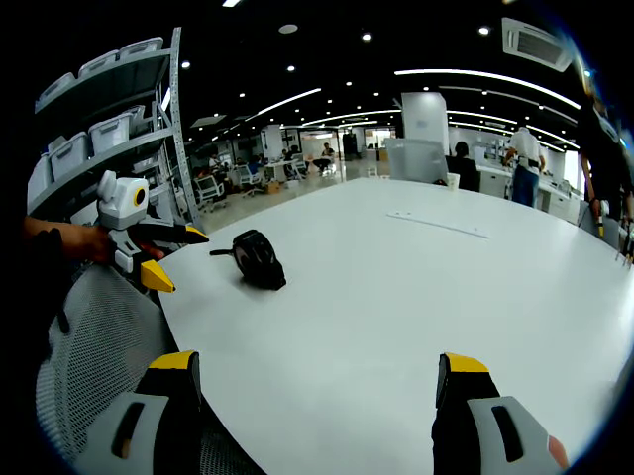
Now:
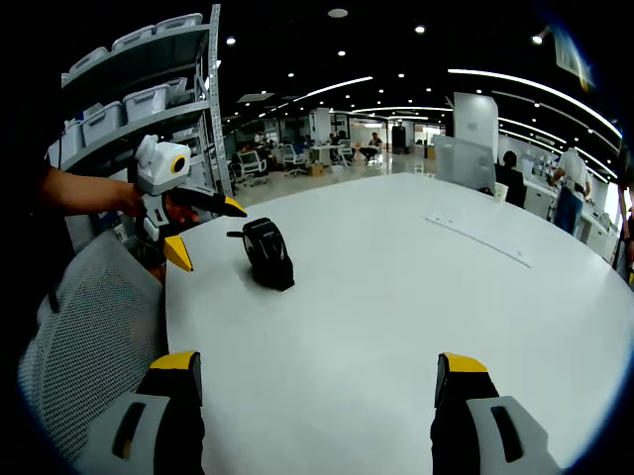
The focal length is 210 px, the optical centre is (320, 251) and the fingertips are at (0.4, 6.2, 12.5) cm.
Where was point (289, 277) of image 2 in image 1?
[281, 277]
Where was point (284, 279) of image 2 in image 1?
[277, 279]
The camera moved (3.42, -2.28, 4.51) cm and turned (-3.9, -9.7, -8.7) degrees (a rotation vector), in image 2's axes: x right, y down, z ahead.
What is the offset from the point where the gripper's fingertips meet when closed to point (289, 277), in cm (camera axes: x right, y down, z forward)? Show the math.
Match in image 1: (281, 277)
Lens distortion: small
With the camera's turn undone = (281, 277) rotated by (3.9, 9.7, 8.7) degrees = (315, 259)
Shift in x = 315 - 289 = 26 px
Pixels from centre = 315 - 320 = -5 px
Depth = (focal length · move right - pixels from centre · move ahead) / shift = (210 · 3.42 - (-5) · 4.51) / 26 = (718.2 - (-22.55)) / 26 = 740.75 / 26 = 28.5 cm
Right of the camera = (x - centre x) · depth / focal length = (289 - 320) · 28.5 / 210 = -4.2 cm
Down from the camera = (y - centre y) · depth / focal length = (277 - 251) · 28.5 / 210 = 3.5 cm
Offset = (right, down, depth) - fingertips = (-4.2, 3.5, 28.5) - (0.4, 6.2, 12.5) = (-4.6, -2.7, 16.0) cm
If I closed now, would that point be between the fingertips? no
